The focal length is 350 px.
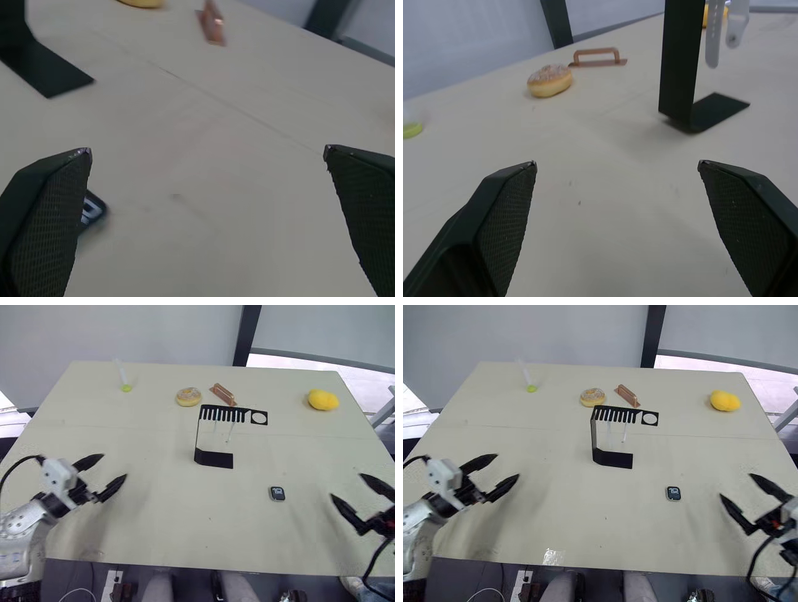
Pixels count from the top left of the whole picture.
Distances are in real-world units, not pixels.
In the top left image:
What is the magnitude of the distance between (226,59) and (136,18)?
14.8cm

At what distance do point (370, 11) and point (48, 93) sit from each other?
2.577 feet

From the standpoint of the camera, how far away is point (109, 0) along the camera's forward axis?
1.694ft

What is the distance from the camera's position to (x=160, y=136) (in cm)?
29.4

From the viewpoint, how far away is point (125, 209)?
223 millimetres

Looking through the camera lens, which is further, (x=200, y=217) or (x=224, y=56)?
(x=224, y=56)

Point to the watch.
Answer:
(92, 208)

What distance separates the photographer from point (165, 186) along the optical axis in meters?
0.249

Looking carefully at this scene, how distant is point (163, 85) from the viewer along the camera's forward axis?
1.187 ft

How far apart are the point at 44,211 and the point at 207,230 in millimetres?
170

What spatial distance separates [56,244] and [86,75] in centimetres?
28.1

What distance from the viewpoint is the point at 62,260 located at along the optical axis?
0.257ft

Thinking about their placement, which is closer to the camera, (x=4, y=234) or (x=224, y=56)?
(x=4, y=234)

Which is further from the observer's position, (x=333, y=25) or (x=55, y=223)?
(x=333, y=25)

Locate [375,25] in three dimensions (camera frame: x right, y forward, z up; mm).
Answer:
(412, 808, 286)

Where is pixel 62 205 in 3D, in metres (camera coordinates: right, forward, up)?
(-0.031, 0.079, -0.013)

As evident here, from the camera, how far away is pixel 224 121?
343 mm

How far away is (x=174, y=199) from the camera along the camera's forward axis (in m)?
0.242
